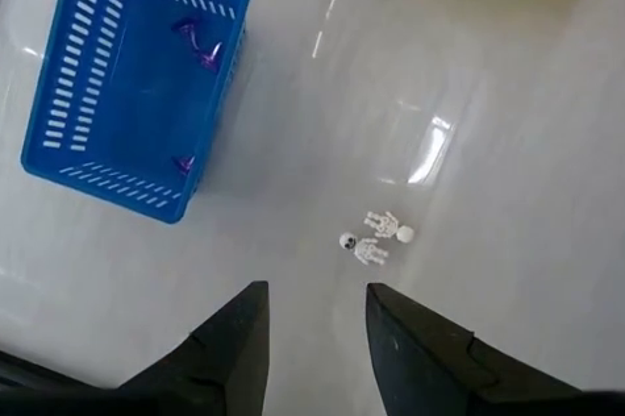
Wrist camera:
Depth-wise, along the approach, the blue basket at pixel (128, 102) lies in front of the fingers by 0.228 meters.
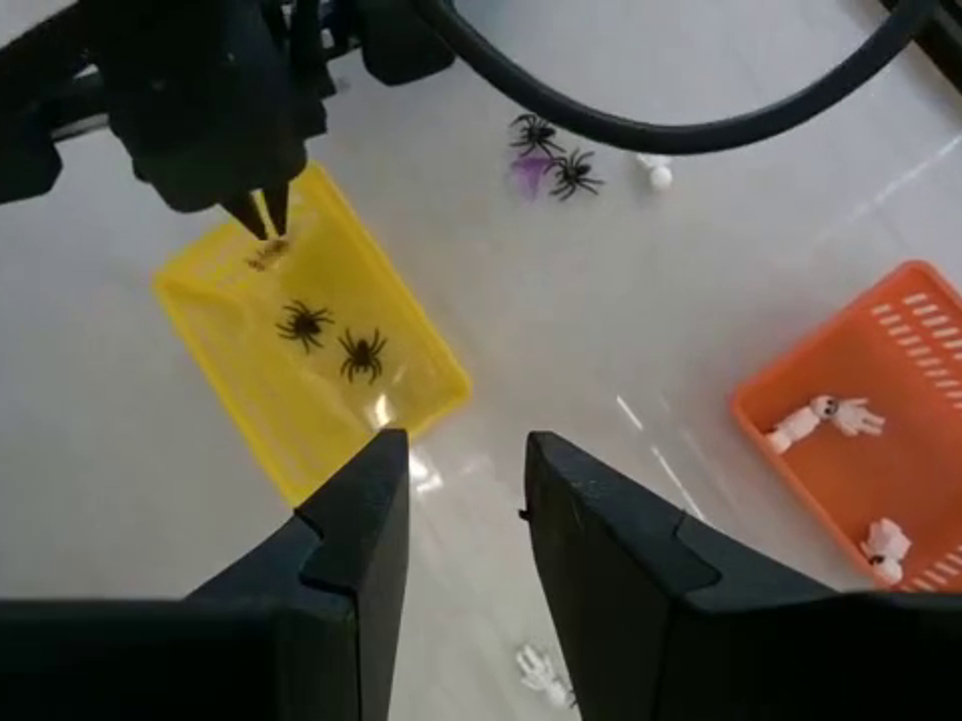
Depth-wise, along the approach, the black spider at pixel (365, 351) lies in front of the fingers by 0.267 meters.
